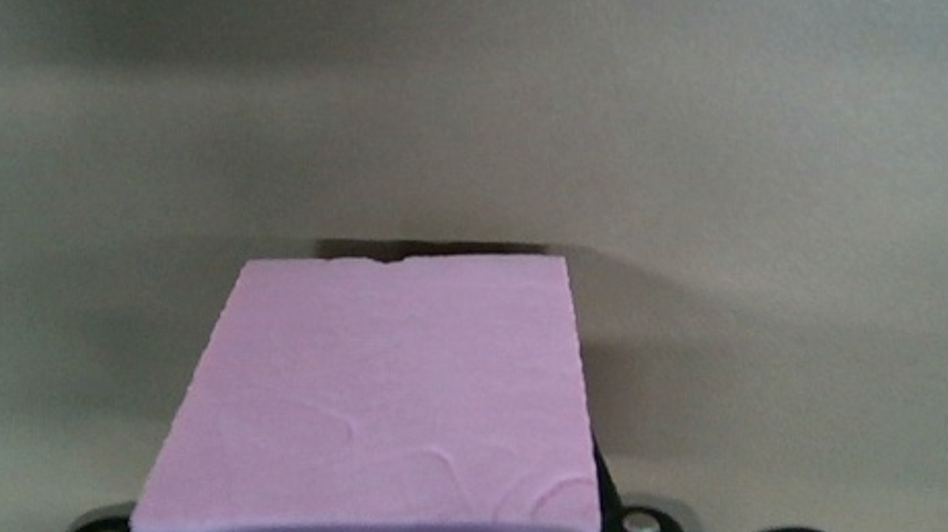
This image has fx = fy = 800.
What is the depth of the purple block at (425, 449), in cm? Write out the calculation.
Physical size ≈ 6.1 cm
Edge pixels: (163, 449), (591, 449)
Size in the image = 591 - 163 = 428 px
Distance = focal length · physical size / size in the image = 800 · 6.1 / 428 = 11.4 cm
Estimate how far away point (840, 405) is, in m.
0.161
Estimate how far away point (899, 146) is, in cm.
13.9
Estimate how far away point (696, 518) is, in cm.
17.7
